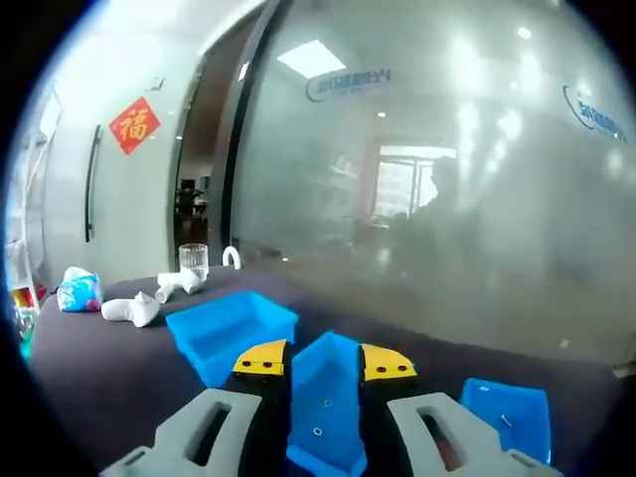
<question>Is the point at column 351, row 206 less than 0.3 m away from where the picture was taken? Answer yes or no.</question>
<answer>no</answer>
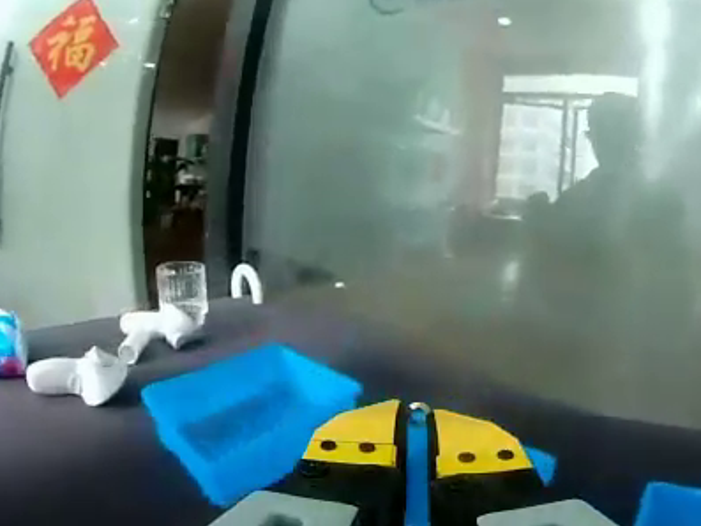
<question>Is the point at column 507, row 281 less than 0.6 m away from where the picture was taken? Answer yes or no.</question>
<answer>yes</answer>
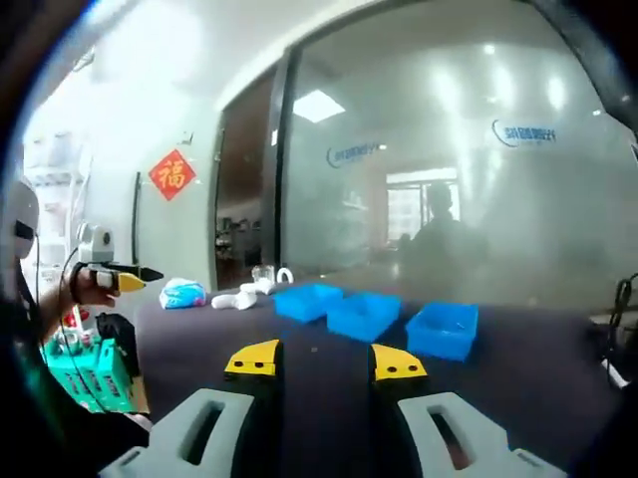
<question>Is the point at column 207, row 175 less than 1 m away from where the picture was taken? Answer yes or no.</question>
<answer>no</answer>
